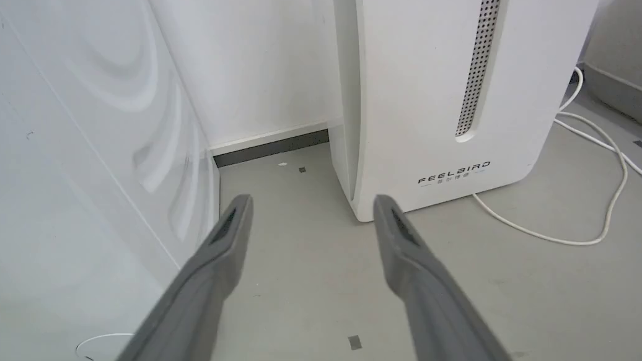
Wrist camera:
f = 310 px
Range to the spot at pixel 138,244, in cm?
31.1 centimeters

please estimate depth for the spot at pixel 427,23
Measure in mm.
379 millimeters

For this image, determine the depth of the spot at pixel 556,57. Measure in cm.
46.0 centimeters

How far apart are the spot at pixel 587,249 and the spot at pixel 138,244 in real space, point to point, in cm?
70.0 centimeters

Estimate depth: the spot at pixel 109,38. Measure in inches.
14.4 inches

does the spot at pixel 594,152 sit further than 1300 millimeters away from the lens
no

